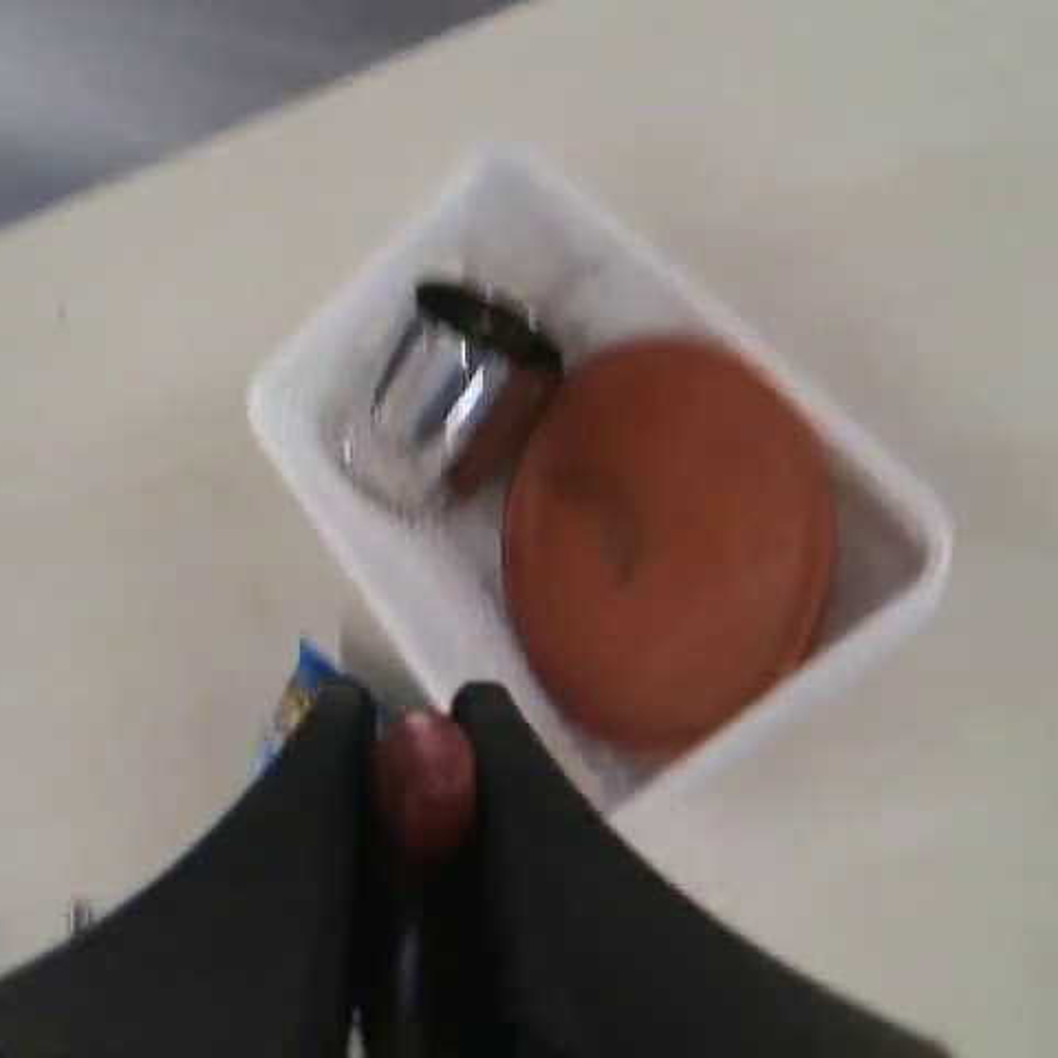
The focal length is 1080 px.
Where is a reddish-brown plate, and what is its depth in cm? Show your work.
Position in the image: (668, 545)
Edges: (523, 646), (806, 424)
Span in pixels = sqrt((806 - 523)**2 + (646 - 424)**2) = 360 px
Real span ~ 12.7 cm
Depth = focal length * real span / span in pixels = 1080 * 12.7 / 360 = 38.1 cm
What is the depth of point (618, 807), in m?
0.373
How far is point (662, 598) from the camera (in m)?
0.359
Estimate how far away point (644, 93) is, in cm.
46.2
